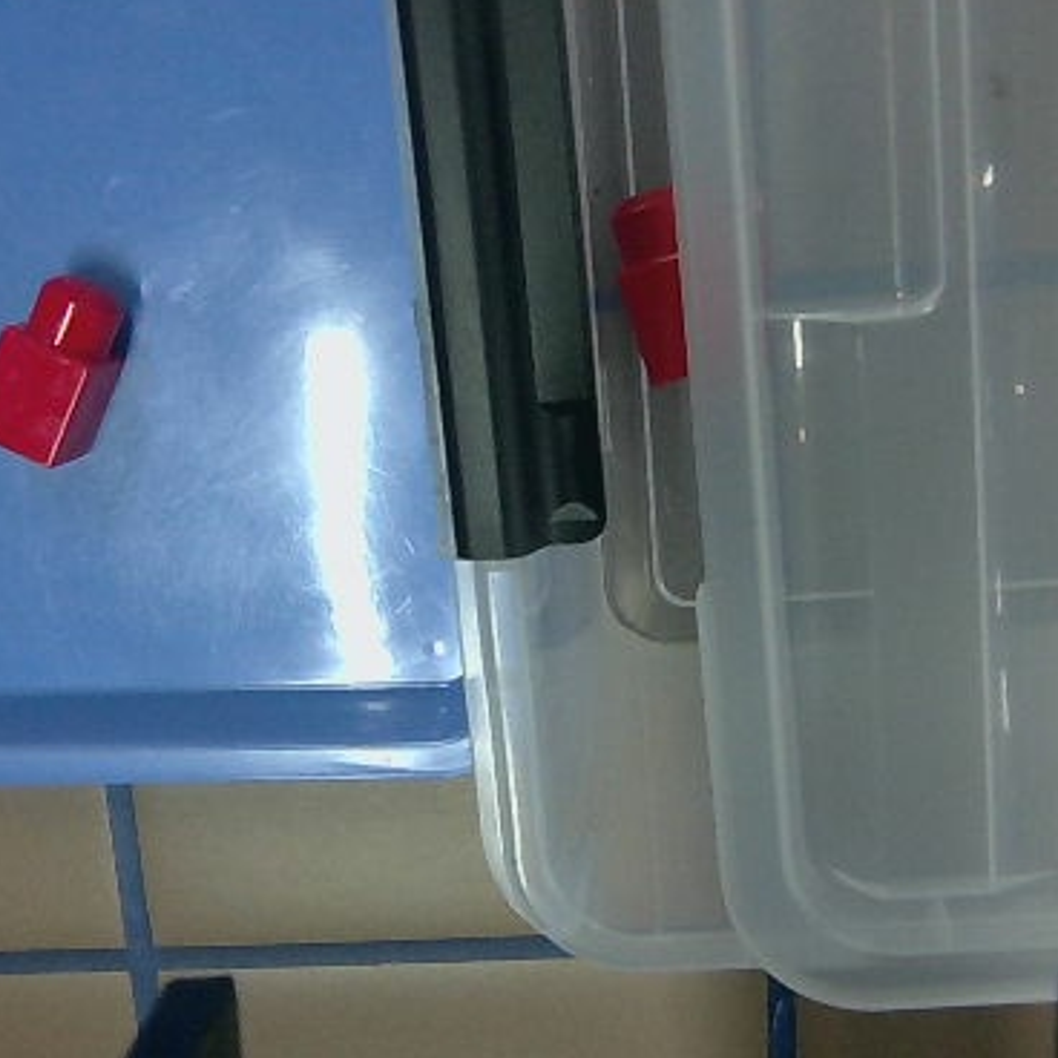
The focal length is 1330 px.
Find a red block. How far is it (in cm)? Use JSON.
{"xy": [53, 369], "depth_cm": 42.3}
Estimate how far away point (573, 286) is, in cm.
27.4
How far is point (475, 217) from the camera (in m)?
0.26
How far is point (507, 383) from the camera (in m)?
0.27
